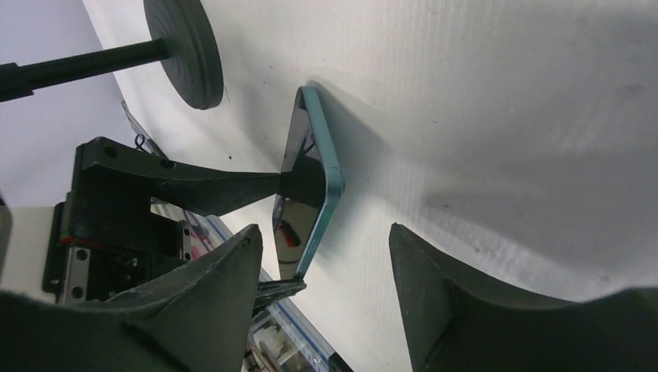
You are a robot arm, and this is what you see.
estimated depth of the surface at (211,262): 10cm
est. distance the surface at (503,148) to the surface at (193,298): 10cm
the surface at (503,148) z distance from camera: 11cm
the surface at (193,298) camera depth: 7cm
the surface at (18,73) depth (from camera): 23cm
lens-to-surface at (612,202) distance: 10cm
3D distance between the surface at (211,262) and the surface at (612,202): 12cm
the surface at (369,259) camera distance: 21cm
